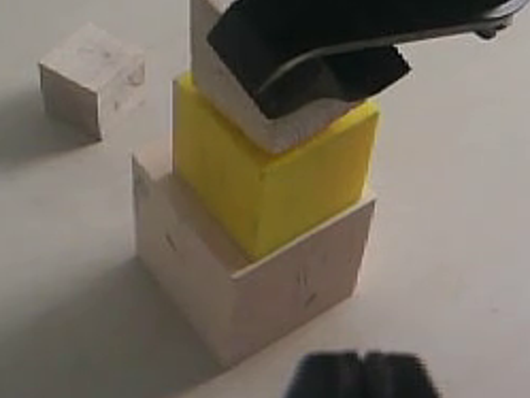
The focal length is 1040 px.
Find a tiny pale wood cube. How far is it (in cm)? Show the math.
Pixel: (92, 77)
Opposite edges: (48, 57), (134, 103)
Apparent span = sqrt((134 - 48)**2 + (103 - 57)**2) = 98 px
Actual span ~ 5.2 cm
Distance from the camera = focal length * actual span / apparent span = 1040 * 5.2 / 98 = 55.2 cm
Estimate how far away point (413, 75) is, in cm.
63.6
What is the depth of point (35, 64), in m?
0.60
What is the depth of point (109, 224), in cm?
53.5
